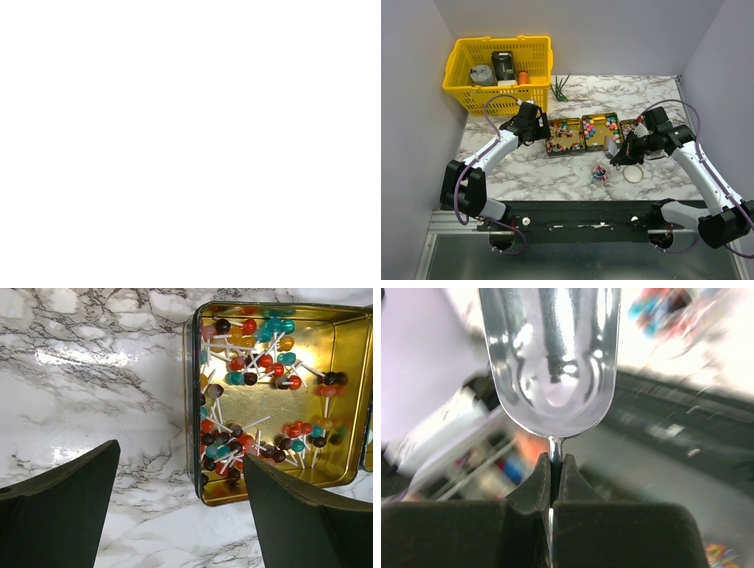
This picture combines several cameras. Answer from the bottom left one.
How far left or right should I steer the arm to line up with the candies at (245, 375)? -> 6.3 cm to the right.
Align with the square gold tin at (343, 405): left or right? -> Right.
